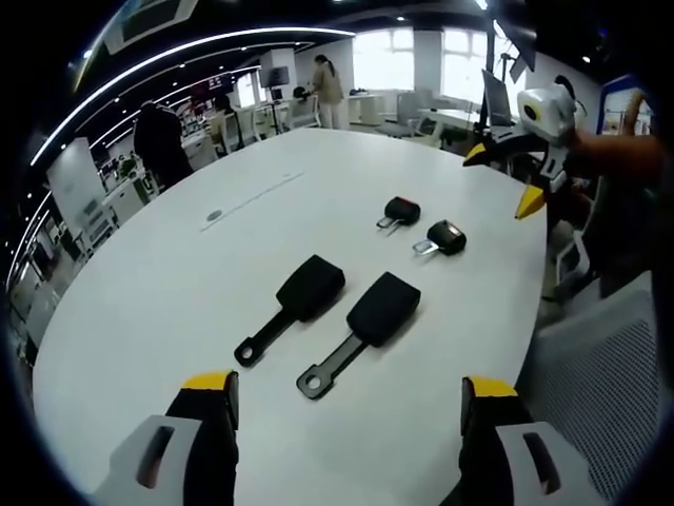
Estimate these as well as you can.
Q: the depth at the surface at (513, 220)? Answer in a sentence.
A: I'd say 0.356 m.
Q: the depth at the surface at (510, 278)? Answer in a sentence.
A: I'd say 0.265 m.
Q: the depth at the surface at (318, 153)? Answer in a sentence.
A: I'd say 0.608 m.
Q: the depth at the surface at (430, 195)? Answer in a sentence.
A: I'd say 0.412 m.
Q: the depth at the surface at (419, 187)? Answer in a sentence.
A: I'd say 0.435 m.
Q: the depth at the surface at (331, 299)? Answer in a sentence.
A: I'd say 0.260 m.
Q: Looking at this photo, what's the depth of the surface at (256, 426)? Answer in a sentence.
A: The depth is 0.166 m.
Q: Any idea how far the surface at (318, 153) is from the surface at (256, 426)? Answer in a sentence.
A: The distance is about 0.671 m.
